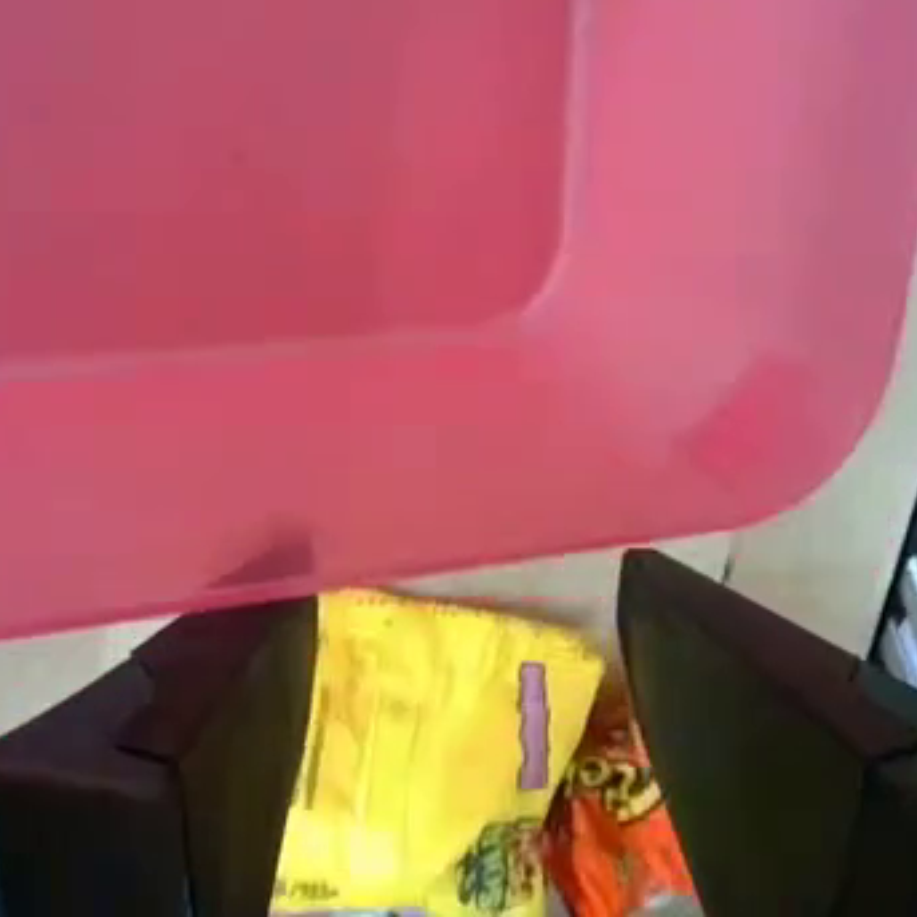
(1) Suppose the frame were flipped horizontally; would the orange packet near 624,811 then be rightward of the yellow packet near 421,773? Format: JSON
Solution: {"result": "no"}
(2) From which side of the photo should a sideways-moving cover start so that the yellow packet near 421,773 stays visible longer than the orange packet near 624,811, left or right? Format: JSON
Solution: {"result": "right"}
